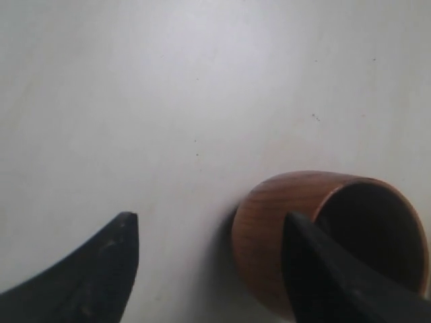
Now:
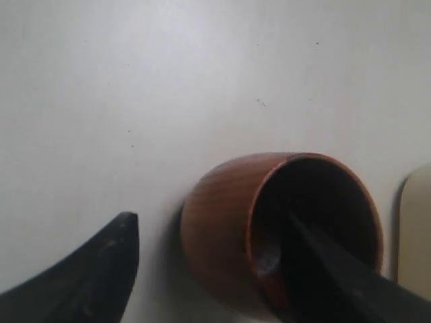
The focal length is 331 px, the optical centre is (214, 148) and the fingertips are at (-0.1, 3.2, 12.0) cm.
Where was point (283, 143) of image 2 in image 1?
[334, 158]
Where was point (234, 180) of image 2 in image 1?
[288, 199]
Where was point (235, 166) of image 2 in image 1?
[289, 185]
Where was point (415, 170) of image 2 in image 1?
out of view
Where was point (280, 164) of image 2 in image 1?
[336, 189]
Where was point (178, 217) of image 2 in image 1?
[230, 221]
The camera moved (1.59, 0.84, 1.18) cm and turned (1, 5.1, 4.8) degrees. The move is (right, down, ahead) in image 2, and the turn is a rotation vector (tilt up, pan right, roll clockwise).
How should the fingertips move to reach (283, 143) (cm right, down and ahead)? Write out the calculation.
Same point in image 1: (334, 158)
Lens distortion: small
Without the rotation = (334, 158) rotated by (-1, -5.1, -4.8) degrees = (302, 155)
Parallax in x = 302 - 283 = 19 px
Pixels from centre = 302 - 214 = 88 px
Depth = (focal length * move right - pixels from centre * move ahead) / parallax = (331 * 1.59 - 88 * 1.18) / 19 = (526.29 - 103.84) / 19 = 422.45 / 19 = 22.2 cm
Right of the camera = (x - centre x) * depth / focal length = (283 - 214) * 22.2 / 331 = 4.6 cm
Down from the camera = (y - centre y) * depth / focal length = (143 - 148) * 22.2 / 331 = -0.3 cm
From the fingertips = (right, down, depth) - fingertips = (4.6, -0.3, 22.2) - (-0.1, 3.2, 12.0) = (4.7, -3.5, 10.2) cm
Between the fingers? no
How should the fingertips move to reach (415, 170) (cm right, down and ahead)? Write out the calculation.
Same point in image 1: out of view, so can't triangulate
Depth by eye ≈ 26.0 cm
Right of the camera ≈ 15.6 cm
Down from the camera ≈ 1.8 cm
From the fingertips = (right, down, depth) - fingertips = (15.6, 1.8, 26.0) - (-0.1, 3.2, 12.0) = (15.7, -1.4, 14.0) cm
Between the fingers? no
